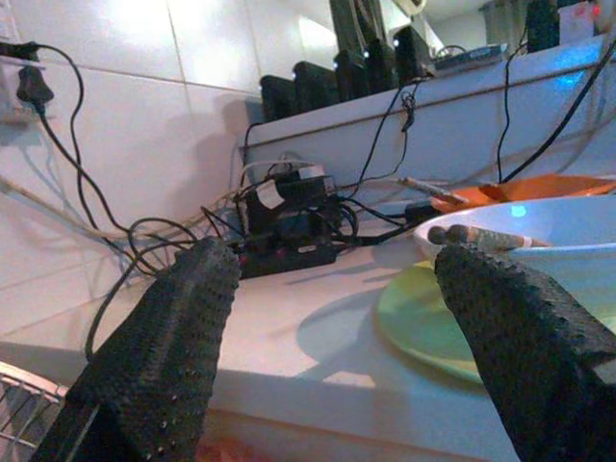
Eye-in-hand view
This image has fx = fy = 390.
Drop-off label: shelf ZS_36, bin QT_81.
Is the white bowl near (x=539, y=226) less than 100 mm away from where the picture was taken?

nope

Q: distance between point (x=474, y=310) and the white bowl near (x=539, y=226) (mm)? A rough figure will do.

218

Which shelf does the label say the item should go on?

The label says it should go on shelf ZS_36.

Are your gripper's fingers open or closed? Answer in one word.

Open

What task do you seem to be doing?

I seem to be reaching toward the dishes on the counter, perhaps to pick one up or move something in them.

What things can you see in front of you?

A green plate, a white bowl, an orange dish, stick-like objects, black cables and plugs, black boxes on a ledge, a tiled wall

